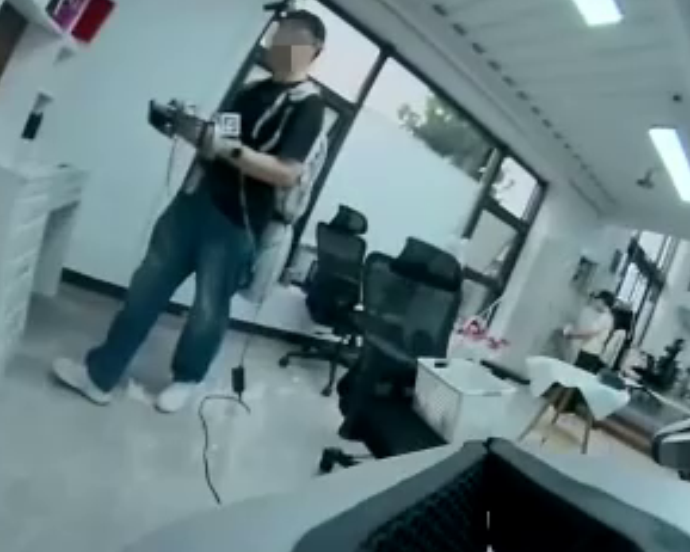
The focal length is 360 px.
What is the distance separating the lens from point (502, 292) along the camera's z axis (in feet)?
14.077

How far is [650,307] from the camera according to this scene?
11.378 feet

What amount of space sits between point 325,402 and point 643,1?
3.098 meters

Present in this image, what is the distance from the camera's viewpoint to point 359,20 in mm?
2746

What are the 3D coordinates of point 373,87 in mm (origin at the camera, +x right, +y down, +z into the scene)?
(175, -1645, 2981)

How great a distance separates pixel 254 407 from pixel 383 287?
3.197 feet

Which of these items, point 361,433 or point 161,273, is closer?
point 361,433

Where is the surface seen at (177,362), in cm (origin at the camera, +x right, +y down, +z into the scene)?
(-75.4, 37.4, 164.4)

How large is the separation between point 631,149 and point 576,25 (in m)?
1.693

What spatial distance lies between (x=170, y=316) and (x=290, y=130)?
176.2cm

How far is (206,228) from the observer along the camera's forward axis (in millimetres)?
1468

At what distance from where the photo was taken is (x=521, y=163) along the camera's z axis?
3776mm

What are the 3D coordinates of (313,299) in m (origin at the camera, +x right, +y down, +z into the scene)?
(-0.213, 0.162, 2.543)

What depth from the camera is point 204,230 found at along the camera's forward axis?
1.472 meters

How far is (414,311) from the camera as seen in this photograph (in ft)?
4.980

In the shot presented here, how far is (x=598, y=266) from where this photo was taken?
3760 millimetres

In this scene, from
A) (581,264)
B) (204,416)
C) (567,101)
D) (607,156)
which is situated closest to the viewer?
(204,416)

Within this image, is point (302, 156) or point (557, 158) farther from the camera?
point (557, 158)

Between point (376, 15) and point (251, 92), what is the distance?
1973mm

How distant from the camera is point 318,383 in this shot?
2.417m

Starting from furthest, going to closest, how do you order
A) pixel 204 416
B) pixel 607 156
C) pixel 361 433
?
pixel 607 156 > pixel 204 416 > pixel 361 433

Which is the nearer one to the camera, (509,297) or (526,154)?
(526,154)

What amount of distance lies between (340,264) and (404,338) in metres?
1.294
